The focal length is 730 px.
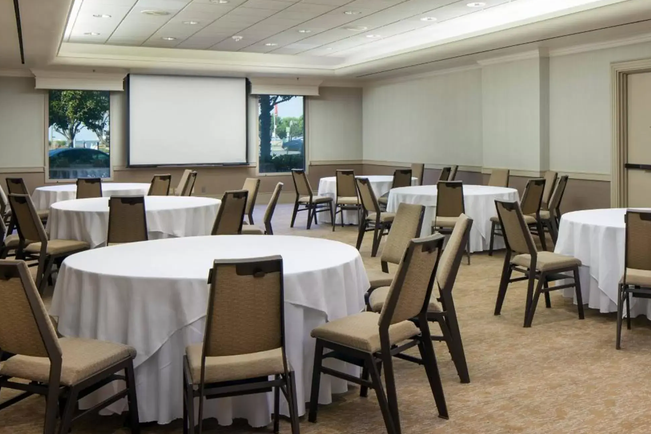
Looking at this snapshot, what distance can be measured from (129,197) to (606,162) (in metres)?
6.48

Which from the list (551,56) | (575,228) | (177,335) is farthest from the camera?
(551,56)

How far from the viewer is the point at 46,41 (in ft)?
32.9

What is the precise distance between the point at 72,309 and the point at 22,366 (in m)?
0.52

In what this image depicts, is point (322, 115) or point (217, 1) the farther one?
point (322, 115)

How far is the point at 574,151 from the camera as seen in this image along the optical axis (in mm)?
10318

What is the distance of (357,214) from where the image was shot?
39.4ft

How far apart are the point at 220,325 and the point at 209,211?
4.65 m

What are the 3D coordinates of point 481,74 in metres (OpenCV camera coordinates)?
(2.64, -2.42, 12.26)

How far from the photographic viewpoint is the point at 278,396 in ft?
11.2

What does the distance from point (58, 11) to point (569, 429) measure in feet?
21.6

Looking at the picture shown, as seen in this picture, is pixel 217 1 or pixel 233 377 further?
pixel 217 1

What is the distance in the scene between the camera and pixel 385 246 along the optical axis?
4862 millimetres

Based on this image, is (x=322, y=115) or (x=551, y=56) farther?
(x=322, y=115)

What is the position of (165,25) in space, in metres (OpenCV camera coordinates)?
(-2.29, -2.75, 10.81)

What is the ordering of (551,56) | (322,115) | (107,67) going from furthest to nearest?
1. (322,115)
2. (107,67)
3. (551,56)

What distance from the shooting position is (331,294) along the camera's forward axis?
3.55 metres

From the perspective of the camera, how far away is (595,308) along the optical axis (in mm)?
5630

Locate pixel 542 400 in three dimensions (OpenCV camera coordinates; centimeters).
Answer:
(114, 96, 375)

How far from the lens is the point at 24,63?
12.9 metres

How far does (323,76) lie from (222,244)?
11.1 metres

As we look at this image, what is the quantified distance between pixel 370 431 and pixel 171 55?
1157cm

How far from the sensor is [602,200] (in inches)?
388
